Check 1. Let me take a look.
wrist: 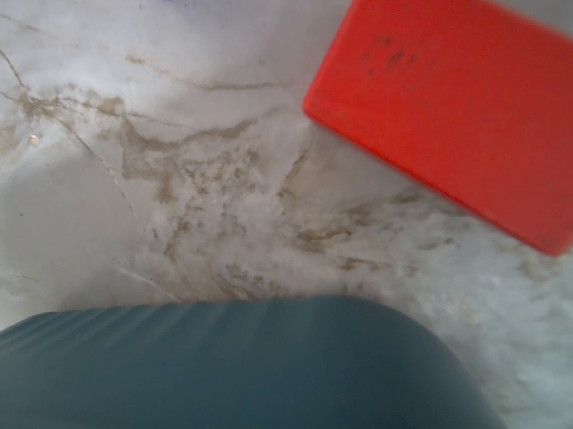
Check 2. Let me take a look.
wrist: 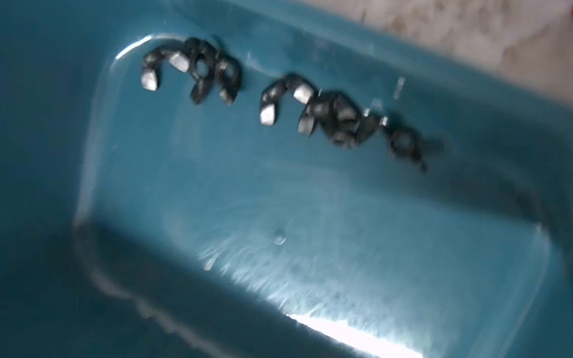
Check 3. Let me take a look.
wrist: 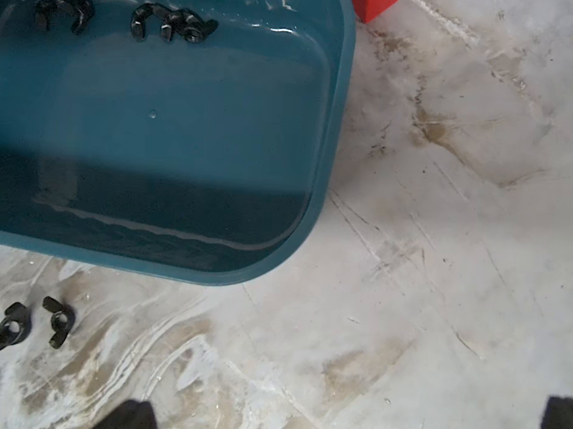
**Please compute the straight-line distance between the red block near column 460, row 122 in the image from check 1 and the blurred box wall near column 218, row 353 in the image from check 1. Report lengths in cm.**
7.4

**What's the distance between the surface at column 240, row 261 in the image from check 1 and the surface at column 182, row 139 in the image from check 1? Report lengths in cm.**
5.0

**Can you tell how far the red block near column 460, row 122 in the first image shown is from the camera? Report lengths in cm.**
4.8

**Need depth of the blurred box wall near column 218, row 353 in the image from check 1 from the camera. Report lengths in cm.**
6.5

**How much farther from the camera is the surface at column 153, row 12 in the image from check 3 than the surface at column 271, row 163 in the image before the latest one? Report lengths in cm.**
11.3

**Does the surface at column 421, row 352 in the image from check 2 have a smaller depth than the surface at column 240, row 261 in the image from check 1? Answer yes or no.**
No

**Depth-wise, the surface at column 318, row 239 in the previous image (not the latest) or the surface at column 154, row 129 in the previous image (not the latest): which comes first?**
surface at column 318, row 239 in the previous image (not the latest)

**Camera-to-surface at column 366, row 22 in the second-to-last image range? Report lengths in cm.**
14.3

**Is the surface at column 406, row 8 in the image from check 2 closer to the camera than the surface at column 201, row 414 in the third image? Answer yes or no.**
Yes

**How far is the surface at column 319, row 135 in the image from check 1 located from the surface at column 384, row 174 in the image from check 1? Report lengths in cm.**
2.4

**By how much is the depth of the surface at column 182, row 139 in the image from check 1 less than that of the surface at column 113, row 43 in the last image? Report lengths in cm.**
19.0

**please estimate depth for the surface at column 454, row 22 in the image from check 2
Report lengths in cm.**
13.0

